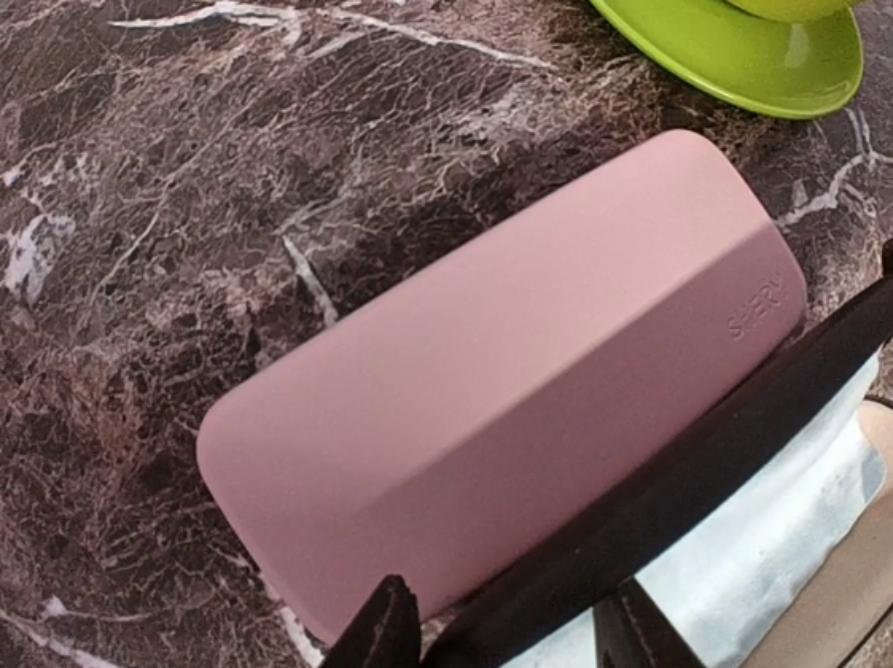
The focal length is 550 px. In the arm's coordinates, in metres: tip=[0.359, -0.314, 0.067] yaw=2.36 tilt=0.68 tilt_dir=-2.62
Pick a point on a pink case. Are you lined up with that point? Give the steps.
Pink case: pixel (422, 441)
Going straight down, the gripper lands at: (508, 597)
Offset right in the picture ≈ -0.014 m
Offset up in the picture ≈ 0.030 m
Picture right, in the arm's axes = (cos(yaw), sin(yaw)) = (cos(2.36), sin(2.36)) = (-0.710, 0.704)
Picture up, in the arm's axes = (-sin(yaw), cos(yaw)) = (-0.704, -0.710)
Move = offset right × picture right + offset up × picture up = -0.014 × (-0.710, 0.704) + 0.030 × (-0.704, -0.710) = (-0.011, -0.031) m
Goal = tip + move = (0.359, -0.314) + (-0.011, -0.031) = (0.348, -0.345) m
Distance to move = √((-0.011)² + (-0.031)²) = 0.033 m
Lined up (within 0.02 m)? 0.033 ≥ 0.02, so no
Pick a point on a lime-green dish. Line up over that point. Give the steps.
Lime-green dish: pixel (769, 67)
Going straight down, the gripper lands at: (508, 597)
Offset right in the picture ≈ 0.123 m
Offset up in the picture ≈ 0.170 m
Picture right, in the arm's axes = (cos(yaw), sin(yaw)) = (cos(2.36), sin(2.36)) = (-0.710, 0.704)
Picture up, in the arm's axes = (-sin(yaw), cos(yaw)) = (-0.704, -0.710)
Move = offset right × picture right + offset up × picture up = 0.123 × (-0.710, 0.704) + 0.170 × (-0.704, -0.710) = (-0.207, -0.034) m
Goal = tip + move = (0.359, -0.314) + (-0.207, -0.034) = (0.152, -0.348) m
Distance to move = √((-0.207)² + (-0.034)²) = 0.210 m
Already lined up (within 0.02 m)? 0.210 ≥ 0.02, so no
